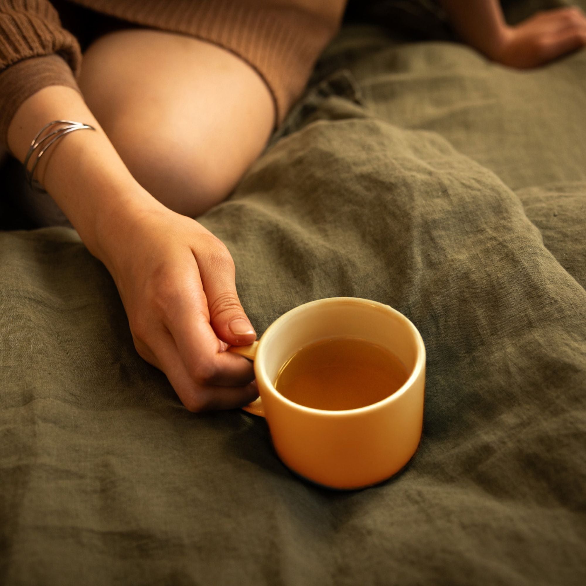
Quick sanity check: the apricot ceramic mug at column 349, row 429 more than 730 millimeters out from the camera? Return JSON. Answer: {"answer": false}
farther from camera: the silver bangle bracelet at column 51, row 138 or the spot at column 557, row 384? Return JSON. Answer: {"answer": "silver bangle bracelet at column 51, row 138"}
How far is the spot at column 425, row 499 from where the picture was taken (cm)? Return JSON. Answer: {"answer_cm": 37.9}
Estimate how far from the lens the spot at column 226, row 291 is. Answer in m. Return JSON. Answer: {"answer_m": 0.429}
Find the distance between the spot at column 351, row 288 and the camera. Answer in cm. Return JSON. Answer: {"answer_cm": 45.3}
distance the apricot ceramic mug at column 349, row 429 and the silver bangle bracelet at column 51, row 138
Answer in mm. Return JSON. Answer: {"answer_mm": 267}
